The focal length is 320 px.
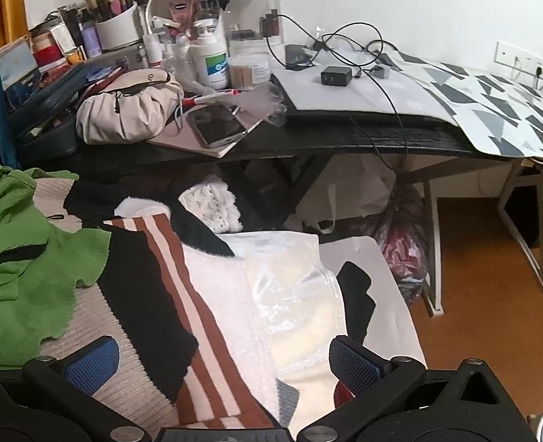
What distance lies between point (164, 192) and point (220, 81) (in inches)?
14.04

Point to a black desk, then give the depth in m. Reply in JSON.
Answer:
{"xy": [328, 137], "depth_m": 0.617}

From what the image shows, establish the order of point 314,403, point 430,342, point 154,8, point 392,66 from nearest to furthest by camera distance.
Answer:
point 314,403
point 154,8
point 392,66
point 430,342

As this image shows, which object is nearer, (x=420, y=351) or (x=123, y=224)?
(x=123, y=224)

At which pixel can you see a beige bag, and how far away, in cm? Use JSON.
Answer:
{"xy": [130, 107], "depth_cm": 57.2}

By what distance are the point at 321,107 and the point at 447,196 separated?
1.26m

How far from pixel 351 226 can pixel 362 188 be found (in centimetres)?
14.5

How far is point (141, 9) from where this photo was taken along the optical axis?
2.374 feet

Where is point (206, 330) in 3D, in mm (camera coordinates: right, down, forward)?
(-66, 112, 326)

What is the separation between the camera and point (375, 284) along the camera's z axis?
63.4cm

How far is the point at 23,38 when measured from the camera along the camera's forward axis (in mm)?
585

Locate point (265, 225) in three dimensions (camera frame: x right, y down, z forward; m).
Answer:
(-0.014, 0.011, 0.754)

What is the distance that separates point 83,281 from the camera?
25.4 cm

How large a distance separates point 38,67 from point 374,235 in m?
1.12

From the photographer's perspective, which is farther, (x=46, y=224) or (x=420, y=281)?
(x=420, y=281)

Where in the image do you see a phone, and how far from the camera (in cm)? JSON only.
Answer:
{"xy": [218, 126], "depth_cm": 62.4}

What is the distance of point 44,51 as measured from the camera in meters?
0.67

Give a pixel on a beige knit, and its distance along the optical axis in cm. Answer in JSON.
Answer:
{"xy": [134, 389], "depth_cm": 21.1}

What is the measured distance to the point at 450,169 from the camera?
40.40 inches

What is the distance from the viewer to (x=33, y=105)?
0.55 m

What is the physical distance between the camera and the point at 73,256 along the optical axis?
11.00 inches
